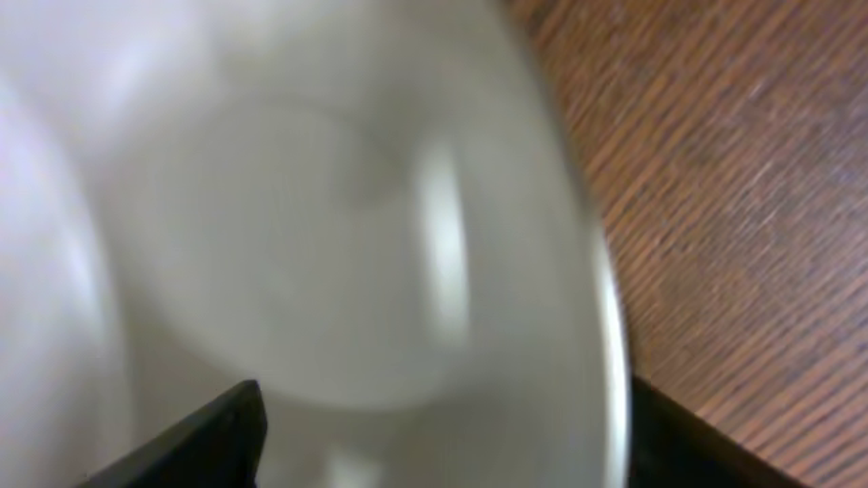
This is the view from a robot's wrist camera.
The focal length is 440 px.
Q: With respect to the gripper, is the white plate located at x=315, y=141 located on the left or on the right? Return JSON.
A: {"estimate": "left"}
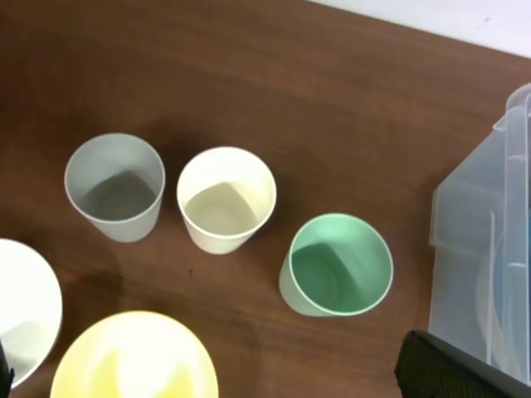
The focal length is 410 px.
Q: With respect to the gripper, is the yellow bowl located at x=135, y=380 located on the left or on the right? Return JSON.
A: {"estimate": "left"}
